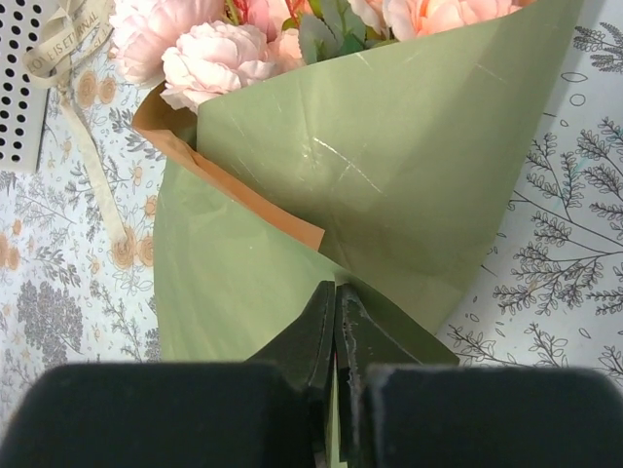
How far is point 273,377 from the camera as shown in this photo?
0.123ft

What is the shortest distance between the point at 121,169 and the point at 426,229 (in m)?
0.33

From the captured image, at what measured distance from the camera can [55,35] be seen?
48.0 centimetres

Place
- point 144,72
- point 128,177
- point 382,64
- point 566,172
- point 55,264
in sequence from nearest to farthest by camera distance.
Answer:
point 382,64, point 566,172, point 144,72, point 128,177, point 55,264

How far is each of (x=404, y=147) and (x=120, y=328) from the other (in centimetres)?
33.5

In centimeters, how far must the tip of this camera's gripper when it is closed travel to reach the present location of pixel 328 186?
5.6

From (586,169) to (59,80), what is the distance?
0.53m

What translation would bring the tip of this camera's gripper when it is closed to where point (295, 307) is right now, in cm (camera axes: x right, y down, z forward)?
(-1.6, 1.2, 3.8)

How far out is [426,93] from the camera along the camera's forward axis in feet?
0.55

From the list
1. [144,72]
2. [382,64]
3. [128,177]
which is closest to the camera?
[382,64]

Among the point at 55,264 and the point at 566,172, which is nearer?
the point at 566,172

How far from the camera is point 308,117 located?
0.593ft

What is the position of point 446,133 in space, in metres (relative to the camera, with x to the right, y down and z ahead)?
(0.057, -0.042, 0.173)

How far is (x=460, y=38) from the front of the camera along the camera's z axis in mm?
161

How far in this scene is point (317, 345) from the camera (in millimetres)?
88

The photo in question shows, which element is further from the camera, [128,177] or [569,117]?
[128,177]

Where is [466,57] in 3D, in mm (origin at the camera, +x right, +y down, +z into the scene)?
(62, -70, 163)

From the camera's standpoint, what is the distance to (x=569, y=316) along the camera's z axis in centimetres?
18.8

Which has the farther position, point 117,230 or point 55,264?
point 55,264

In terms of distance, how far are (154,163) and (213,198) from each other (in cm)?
19.1

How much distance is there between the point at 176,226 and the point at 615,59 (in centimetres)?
23.5

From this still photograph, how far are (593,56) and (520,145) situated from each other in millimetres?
54

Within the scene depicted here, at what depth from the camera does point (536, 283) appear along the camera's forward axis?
0.20m

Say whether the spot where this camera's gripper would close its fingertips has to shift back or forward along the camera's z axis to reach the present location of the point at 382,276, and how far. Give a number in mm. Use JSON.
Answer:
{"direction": "forward", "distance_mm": 52}

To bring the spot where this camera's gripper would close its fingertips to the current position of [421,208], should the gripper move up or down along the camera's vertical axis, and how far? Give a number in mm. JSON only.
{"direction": "up", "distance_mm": 32}

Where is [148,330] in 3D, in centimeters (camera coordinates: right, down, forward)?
(-14.1, 8.4, 37.4)

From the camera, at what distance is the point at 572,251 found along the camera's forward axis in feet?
0.62
